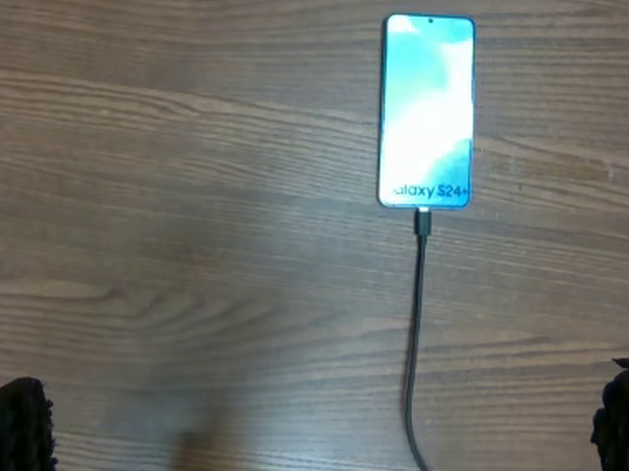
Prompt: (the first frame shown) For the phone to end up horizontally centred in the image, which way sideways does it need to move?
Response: Left

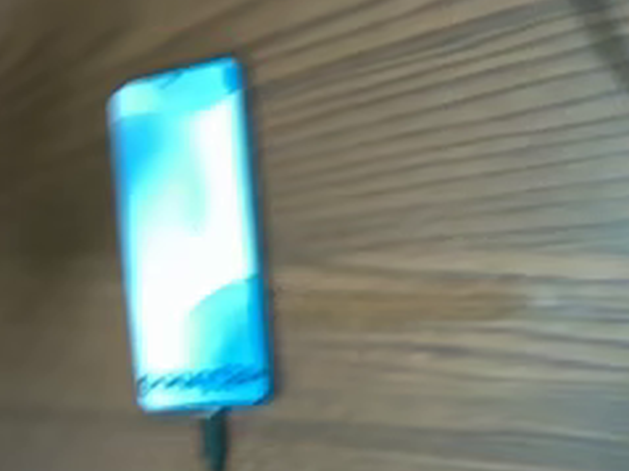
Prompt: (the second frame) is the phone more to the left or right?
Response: Left

